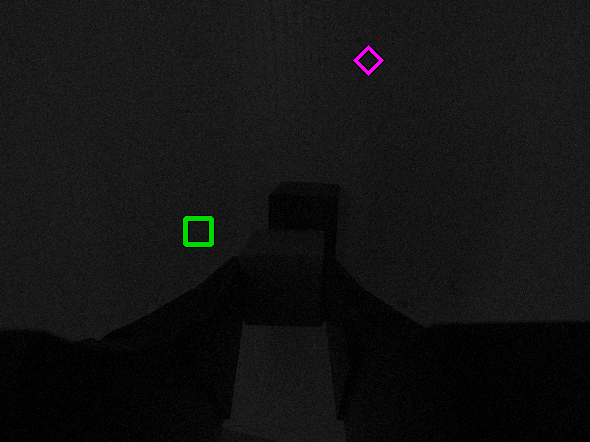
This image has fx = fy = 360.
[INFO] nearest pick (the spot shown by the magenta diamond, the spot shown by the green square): the spot shown by the magenta diamond
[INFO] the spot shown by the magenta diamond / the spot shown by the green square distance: 118 mm
